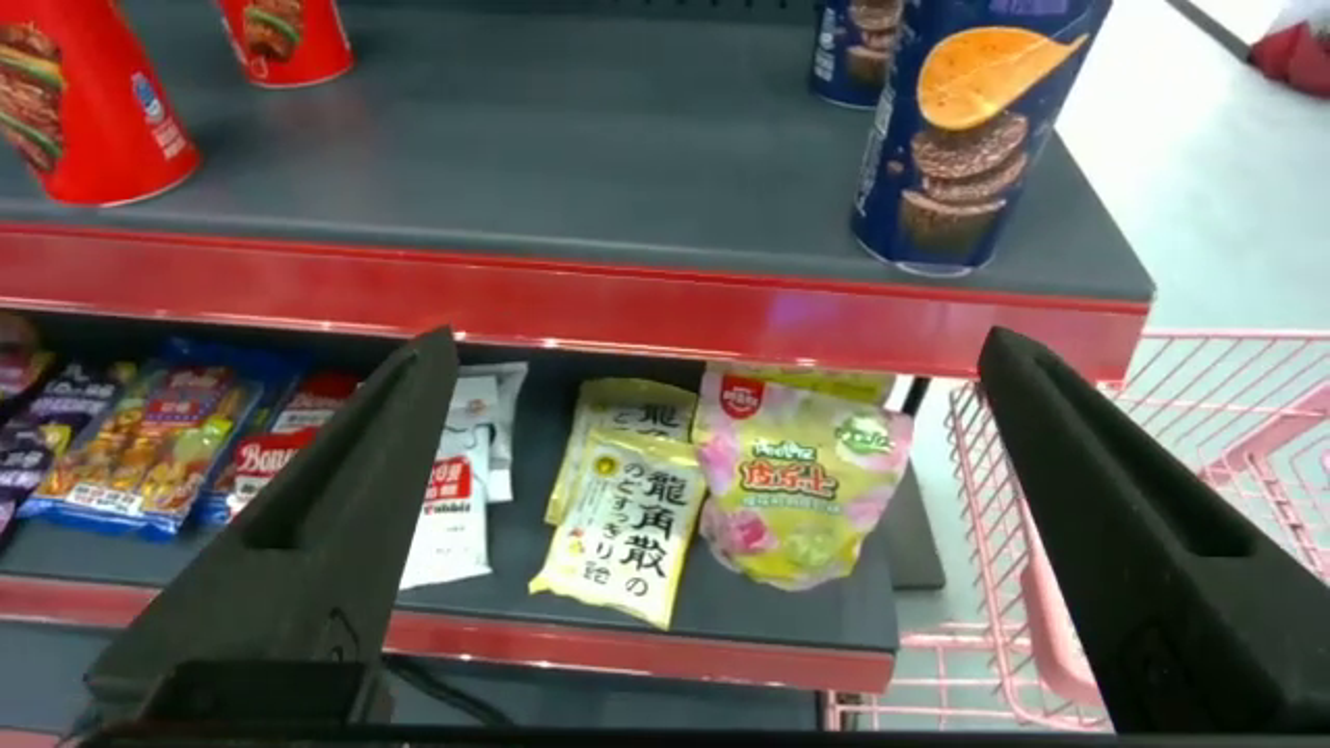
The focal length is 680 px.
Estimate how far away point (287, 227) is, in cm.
31.1
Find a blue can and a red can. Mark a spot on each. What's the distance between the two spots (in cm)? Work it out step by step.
Blue can: at (990, 55), depth ≈ 22.9 cm
Red can: at (283, 32), depth ≈ 39.0 cm
Offset across the image ≈ 34.0 cm
Depth offset = 39.0 − 22.9 = 16.1 cm
Total distance = √(offset across the image² + depth offset²) = √(34.0² + 16.1²) = 37.6 cm
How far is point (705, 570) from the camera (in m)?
0.64
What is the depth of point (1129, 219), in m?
1.97
